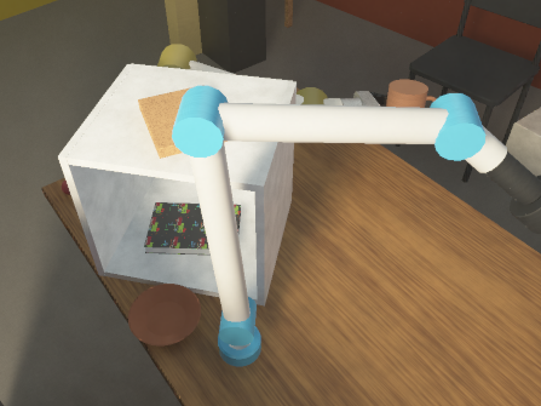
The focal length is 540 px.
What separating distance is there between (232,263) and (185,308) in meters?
0.311

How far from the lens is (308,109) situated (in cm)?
67.3

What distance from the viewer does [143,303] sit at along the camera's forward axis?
3.581 ft

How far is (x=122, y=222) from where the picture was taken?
120.2 centimetres

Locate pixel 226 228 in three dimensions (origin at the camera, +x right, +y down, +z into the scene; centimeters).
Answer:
(-6.3, 3.6, 77.4)

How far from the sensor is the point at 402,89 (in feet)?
4.206

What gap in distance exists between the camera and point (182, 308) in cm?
109.5

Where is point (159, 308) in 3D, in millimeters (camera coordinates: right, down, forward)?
(-226, 212, 1095)

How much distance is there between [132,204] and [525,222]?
2.701 feet

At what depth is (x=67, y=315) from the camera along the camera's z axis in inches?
81.27

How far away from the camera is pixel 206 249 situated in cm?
116.5

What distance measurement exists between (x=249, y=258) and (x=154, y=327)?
0.247 meters

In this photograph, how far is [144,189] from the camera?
1.302m

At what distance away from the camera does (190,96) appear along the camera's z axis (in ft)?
2.156

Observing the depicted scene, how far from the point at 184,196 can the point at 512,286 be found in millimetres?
747

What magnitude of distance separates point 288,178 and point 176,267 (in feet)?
1.014

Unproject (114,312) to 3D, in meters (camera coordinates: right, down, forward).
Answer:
(-0.601, 0.418, 2.078)
